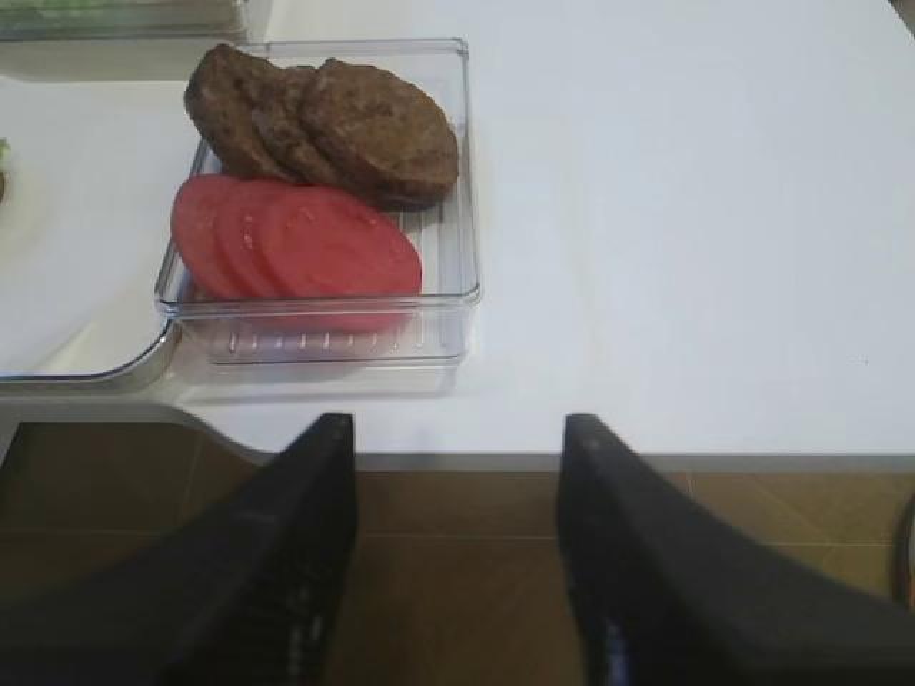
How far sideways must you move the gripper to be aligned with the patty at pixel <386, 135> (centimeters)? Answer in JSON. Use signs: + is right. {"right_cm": -3.7}
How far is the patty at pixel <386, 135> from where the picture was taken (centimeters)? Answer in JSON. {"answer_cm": 36.3}
